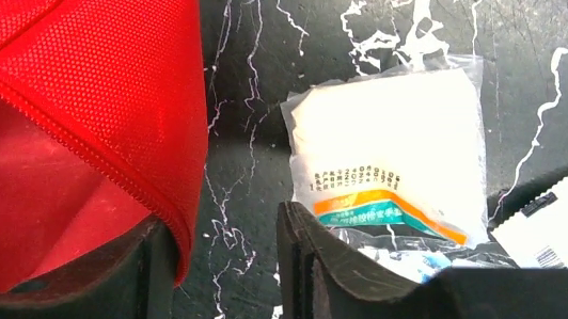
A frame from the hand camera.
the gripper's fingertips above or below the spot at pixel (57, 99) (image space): below
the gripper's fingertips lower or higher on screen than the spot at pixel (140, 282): higher
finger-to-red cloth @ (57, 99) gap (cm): 7.0
